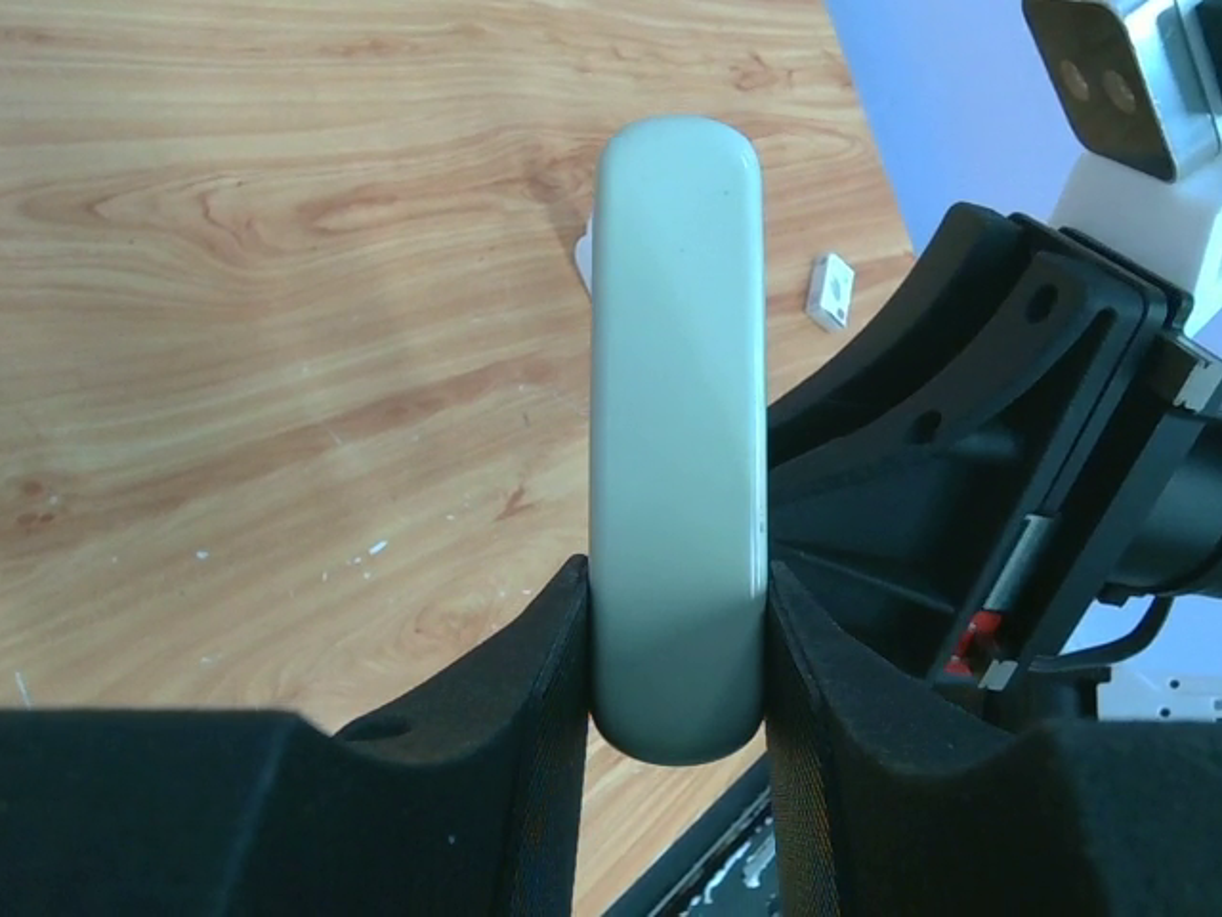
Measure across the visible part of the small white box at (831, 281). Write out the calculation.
Physical span: about 6.0 cm
Opposite edges: (825, 328), (835, 254)
Span in pixels = sqrt((835 - 825)^2 + (328 - 254)^2) = 75 px
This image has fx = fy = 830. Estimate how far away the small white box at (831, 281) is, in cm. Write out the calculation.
Distance from the camera = focal length * physical span / span in pixels = 830 * 6.0 / 75 = 66.4 cm
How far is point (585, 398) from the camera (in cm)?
46.3
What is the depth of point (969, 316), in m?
0.188
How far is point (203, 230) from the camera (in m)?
0.339
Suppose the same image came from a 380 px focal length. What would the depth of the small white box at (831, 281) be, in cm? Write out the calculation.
Distance from the camera = focal length * physical span / span in pixels = 380 * 6.0 / 75 = 30.4 cm
